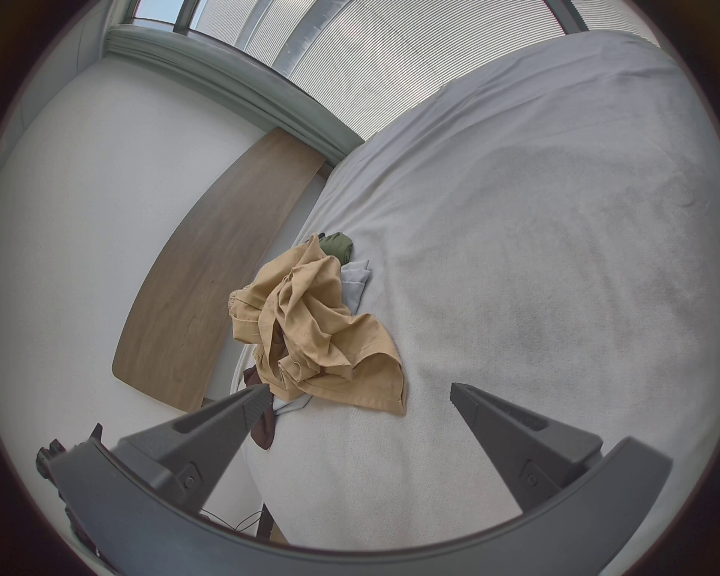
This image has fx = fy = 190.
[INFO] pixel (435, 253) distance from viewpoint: 22 centimeters
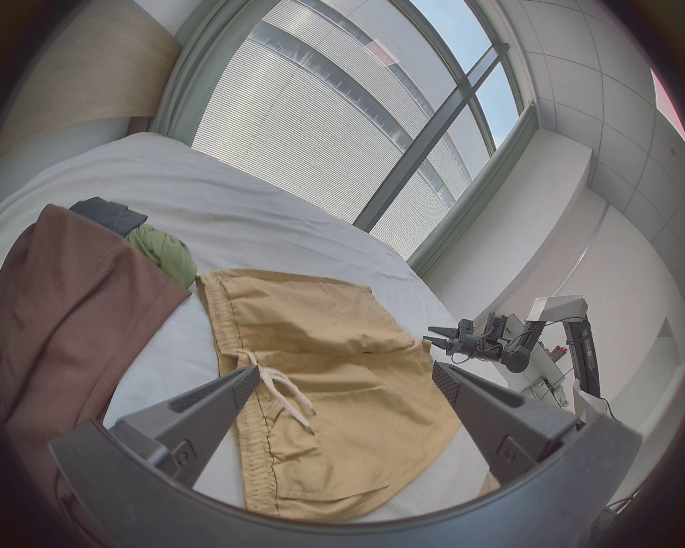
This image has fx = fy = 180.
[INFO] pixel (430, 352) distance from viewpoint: 51 centimeters
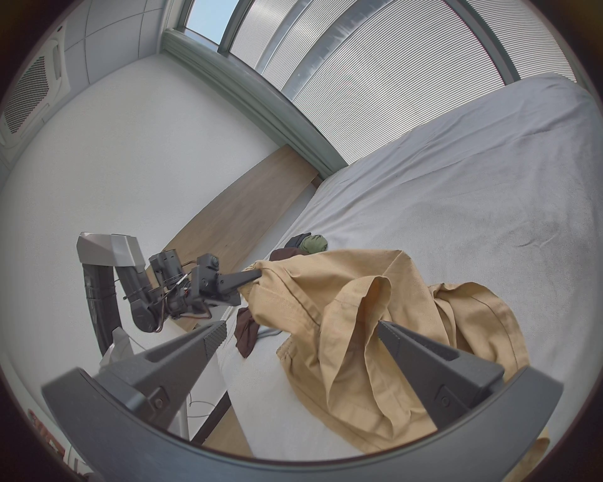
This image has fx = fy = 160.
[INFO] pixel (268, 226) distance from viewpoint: 106 centimeters
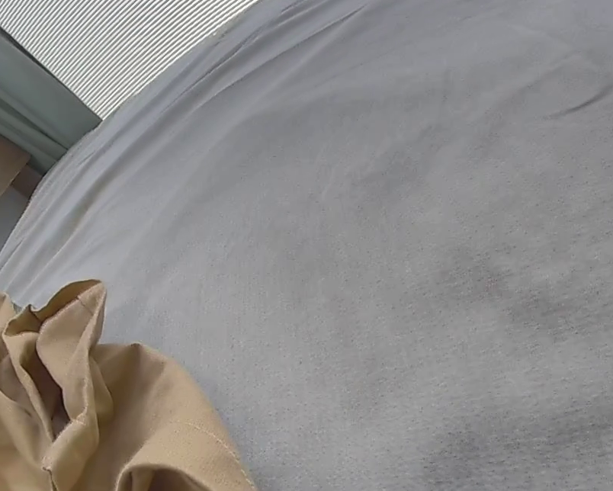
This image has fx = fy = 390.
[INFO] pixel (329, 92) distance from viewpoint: 29 centimeters
